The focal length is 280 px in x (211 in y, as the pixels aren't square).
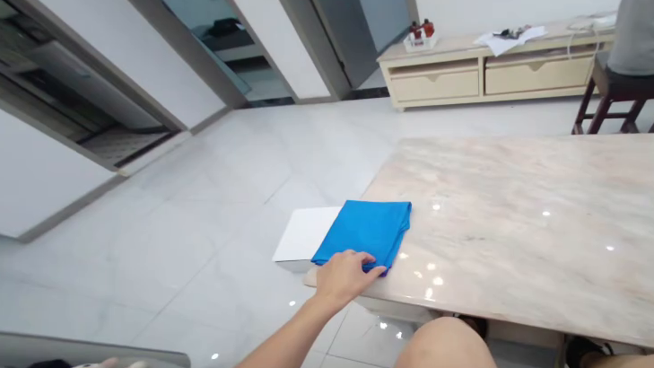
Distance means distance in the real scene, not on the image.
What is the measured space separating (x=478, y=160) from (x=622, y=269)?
49.6cm

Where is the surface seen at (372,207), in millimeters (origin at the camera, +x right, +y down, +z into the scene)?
(105, 72, 670)

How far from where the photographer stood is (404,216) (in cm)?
62.1

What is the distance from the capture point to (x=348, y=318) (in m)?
0.900

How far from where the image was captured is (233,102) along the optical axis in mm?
3629

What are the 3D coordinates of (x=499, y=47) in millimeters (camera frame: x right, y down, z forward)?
(946, -1007, 1565)

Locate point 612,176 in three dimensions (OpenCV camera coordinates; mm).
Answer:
(636, -41, 500)

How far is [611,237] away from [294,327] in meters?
0.586

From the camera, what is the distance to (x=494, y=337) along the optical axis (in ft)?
1.961

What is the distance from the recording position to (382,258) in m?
0.548

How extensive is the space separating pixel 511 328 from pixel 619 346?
23.6cm

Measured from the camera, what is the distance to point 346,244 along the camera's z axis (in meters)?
0.617

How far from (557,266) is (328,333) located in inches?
31.29

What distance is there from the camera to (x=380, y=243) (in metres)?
0.577

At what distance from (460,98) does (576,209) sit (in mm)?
1690

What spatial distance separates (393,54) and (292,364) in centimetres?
211.1

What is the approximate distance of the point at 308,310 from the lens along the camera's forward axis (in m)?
0.398

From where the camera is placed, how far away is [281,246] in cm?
117.0
